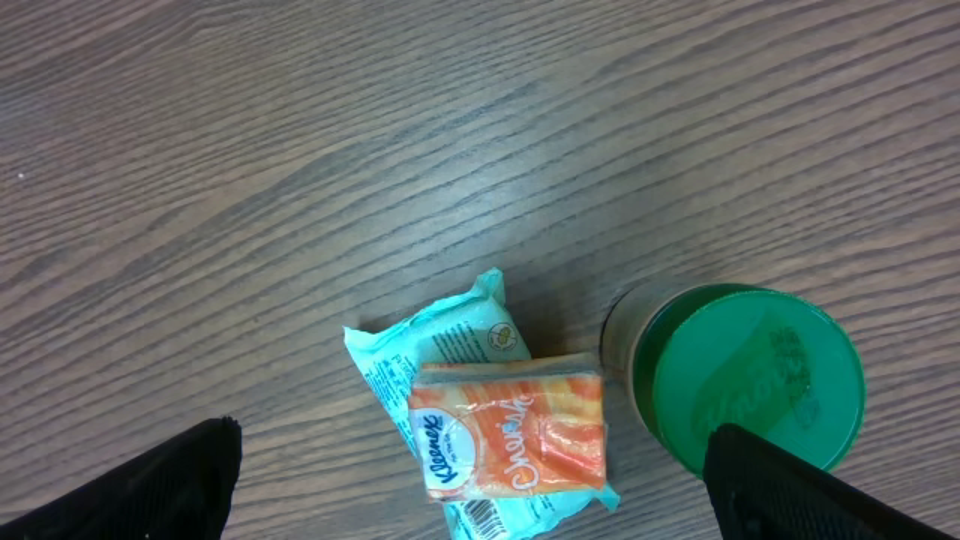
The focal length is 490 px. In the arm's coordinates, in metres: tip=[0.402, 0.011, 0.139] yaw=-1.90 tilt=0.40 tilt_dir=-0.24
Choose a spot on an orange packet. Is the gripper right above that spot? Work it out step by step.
Orange packet: pixel (504, 417)
Spot straight below the gripper: (486, 343)
Gap right in the picture ≈ 0.008 m
Gap up in the picture ≈ -0.026 m
Picture right, in the arm's axes = (cos(yaw), sin(yaw)) = (cos(-1.90), sin(-1.90)) = (-0.323, -0.946)
Picture up, in the arm's axes = (-sin(yaw), cos(yaw)) = (0.946, -0.323)
Move = gap right · picture right + gap up · picture up = 0.008 · (-0.323, -0.946) + (-0.026) · (0.946, -0.323) = (-0.027, 0.001) m
New position = tip + move = (0.402, 0.011) + (-0.027, 0.001) = (0.375, 0.012) m
Length of the move = √((-0.027)² + 0.001²) = 0.027 m
Lined up (within 0.02 m)? 0.027 ≥ 0.02, so no
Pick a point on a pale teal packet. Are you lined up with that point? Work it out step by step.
Pale teal packet: pixel (461, 330)
Spot straight below the gripper: (486, 343)
Gap right in the picture ≈ -0.010 m
Gap up in the picture ≈ 0.005 m
Picture right, in the arm's axes = (cos(yaw), sin(yaw)) = (cos(-1.90), sin(-1.90)) = (-0.323, -0.946)
Picture up, in the arm's axes = (-sin(yaw), cos(yaw)) = (0.946, -0.323)
Move = gap right · picture right + gap up · picture up = -0.010 · (-0.323, -0.946) + 0.005 · (0.946, -0.323) = (0.008, 0.008) m
New position = tip + move = (0.402, 0.011) + (0.008, 0.008) = (0.410, 0.019) m
Length of the move = √(0.008² + 0.008²) = 0.011 m
Lined up (within 0.02 m)? 0.011 < 0.02, so yes
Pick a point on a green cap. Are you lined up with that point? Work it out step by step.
Green cap: pixel (758, 365)
Spot straight below the gripper: (486, 343)
Gap right in the picture ≈ 0.087 m
Gap up in the picture ≈ 0.003 m
Picture right, in the arm's axes = (cos(yaw), sin(yaw)) = (cos(-1.90), sin(-1.90)) = (-0.323, -0.946)
Picture up, in the arm's axes = (-sin(yaw), cos(yaw)) = (0.946, -0.323)
Move = gap right · picture right + gap up · picture up = 0.087 · (-0.323, -0.946) + 0.003 · (0.946, -0.323) = (-0.025, -0.083) m
New position = tip + move = (0.402, 0.011) + (-0.025, -0.083) = (0.377, -0.072) m
Length of the move = √((-0.025)² + (-0.083)²) = 0.087 m
Lined up (within 0.02 m)? 0.087 ≥ 0.02, so no
